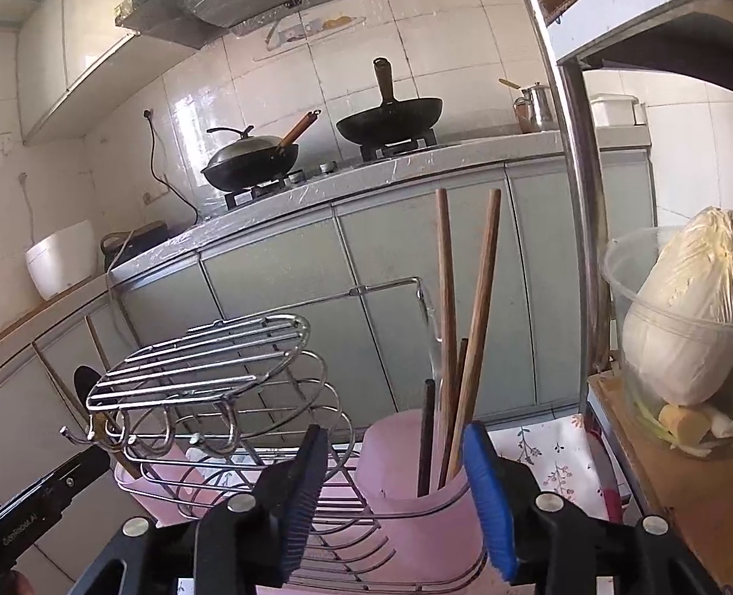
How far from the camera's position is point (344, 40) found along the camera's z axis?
1137 mm

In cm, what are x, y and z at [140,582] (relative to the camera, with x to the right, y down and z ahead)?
(-4.6, 5.2, 4.5)

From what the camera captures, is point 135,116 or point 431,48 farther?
point 135,116

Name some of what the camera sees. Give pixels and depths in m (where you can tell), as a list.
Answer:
- wire rack [249,421]
- stove counter [394,165]: 0.761 m

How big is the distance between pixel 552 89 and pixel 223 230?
78.5cm

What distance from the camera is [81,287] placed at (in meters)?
0.856

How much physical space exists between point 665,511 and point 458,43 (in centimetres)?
140.8

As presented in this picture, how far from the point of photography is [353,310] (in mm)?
915

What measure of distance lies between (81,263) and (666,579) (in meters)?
1.508

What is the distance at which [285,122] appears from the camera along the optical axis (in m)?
1.285

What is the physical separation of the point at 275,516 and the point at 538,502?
0.060m

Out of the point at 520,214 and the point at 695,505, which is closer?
the point at 695,505

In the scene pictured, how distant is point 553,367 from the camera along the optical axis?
889 millimetres

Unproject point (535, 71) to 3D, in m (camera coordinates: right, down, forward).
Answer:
(0.577, -0.833, 1.057)

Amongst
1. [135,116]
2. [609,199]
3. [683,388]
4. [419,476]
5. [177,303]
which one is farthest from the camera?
[135,116]

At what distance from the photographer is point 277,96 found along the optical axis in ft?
4.100

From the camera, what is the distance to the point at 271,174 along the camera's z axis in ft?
3.550

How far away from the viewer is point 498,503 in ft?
0.240
